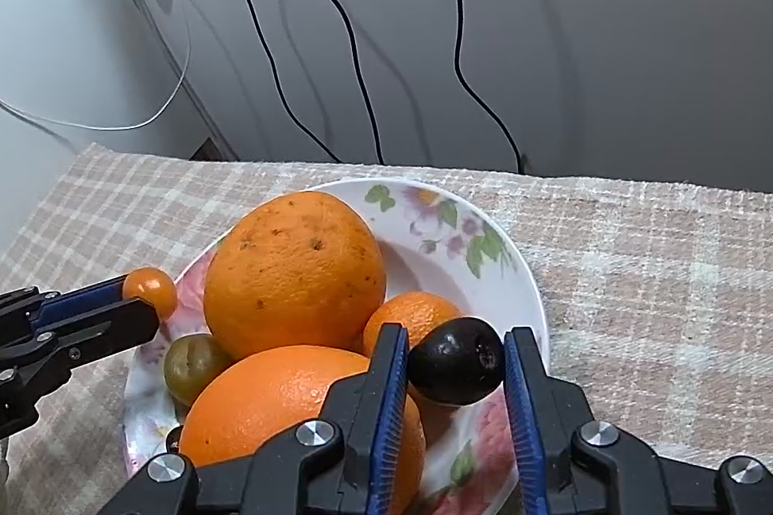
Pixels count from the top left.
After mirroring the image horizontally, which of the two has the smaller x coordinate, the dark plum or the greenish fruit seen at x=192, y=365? the dark plum
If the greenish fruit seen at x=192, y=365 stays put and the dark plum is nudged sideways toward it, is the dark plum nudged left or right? left
